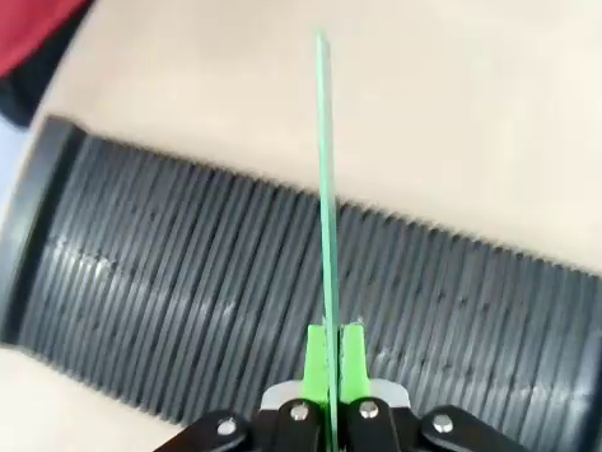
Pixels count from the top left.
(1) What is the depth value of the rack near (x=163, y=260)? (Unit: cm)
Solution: 30.6 cm
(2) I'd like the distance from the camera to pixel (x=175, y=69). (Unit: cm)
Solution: 36.5 cm
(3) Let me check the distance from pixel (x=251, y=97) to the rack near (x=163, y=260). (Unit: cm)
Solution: 14.4 cm
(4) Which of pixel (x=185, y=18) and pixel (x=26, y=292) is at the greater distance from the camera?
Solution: pixel (x=185, y=18)
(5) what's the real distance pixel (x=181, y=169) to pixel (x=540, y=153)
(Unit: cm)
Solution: 27.5 cm
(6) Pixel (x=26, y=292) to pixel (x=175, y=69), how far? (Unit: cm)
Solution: 21.5 cm
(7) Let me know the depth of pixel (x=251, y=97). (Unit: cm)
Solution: 35.4 cm
